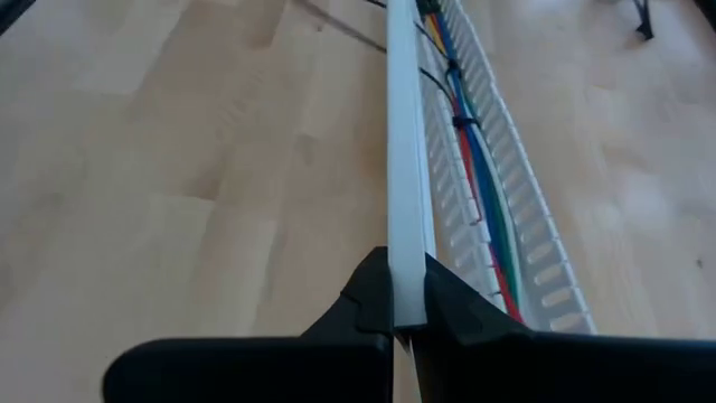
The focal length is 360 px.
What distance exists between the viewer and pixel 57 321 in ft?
0.642

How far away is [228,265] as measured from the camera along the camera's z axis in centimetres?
22.1

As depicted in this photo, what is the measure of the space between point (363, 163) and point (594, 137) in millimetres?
221

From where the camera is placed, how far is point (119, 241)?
0.218m

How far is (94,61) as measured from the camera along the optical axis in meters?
0.285

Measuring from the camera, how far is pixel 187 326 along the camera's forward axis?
20.2 centimetres

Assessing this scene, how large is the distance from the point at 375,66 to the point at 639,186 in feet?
0.825

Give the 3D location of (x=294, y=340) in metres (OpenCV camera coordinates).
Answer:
(-0.007, 0.014, 0.037)

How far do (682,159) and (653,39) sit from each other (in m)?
0.189

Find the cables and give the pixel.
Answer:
(476,168)

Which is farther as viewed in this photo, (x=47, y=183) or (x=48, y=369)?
(x=47, y=183)

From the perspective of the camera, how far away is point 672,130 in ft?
1.139

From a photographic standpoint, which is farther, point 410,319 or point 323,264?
point 323,264

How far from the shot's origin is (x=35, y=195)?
0.224 m

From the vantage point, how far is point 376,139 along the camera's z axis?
0.288 meters

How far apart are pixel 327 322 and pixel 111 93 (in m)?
0.296

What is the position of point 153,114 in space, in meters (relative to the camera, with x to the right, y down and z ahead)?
(-0.153, -0.065, 0.268)

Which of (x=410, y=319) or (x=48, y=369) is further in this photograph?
(x=48, y=369)
